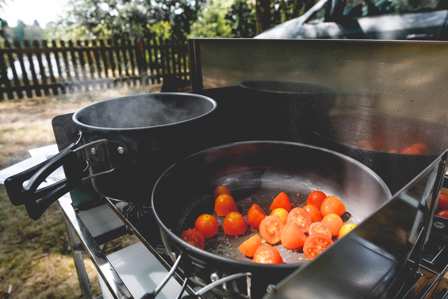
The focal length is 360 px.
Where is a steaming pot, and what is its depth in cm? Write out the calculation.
Location: (119, 148)
Edge pixels: (9, 199), (216, 103)
Size in the image = √((216 − 9)² + (199 − 103)²) = 228 px
Real size ≈ 28.6 cm
Depth = focal length × real size / size in the image = 360 × 28.6 / 228 = 45.2 cm
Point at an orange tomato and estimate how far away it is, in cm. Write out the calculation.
Location: (316, 244)
Edge pixels: (304, 253), (328, 236)
Size in the image = √((328 − 304)² + (253 − 236)²) = 29 px
Real size ≈ 3.1 cm
Depth = focal length × real size / size in the image = 360 × 3.1 / 29 = 38.5 cm
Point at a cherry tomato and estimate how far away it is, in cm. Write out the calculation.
Location: (271, 229)
Edge pixels: (270, 242), (273, 215)
Size in the image = √((273 − 270)² + (242 − 215)²) = 27 px
Real size ≈ 3.2 cm
Depth = focal length × real size / size in the image = 360 × 3.2 / 27 = 42.7 cm
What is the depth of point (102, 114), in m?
0.55
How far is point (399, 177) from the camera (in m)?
0.48
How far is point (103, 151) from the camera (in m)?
0.44
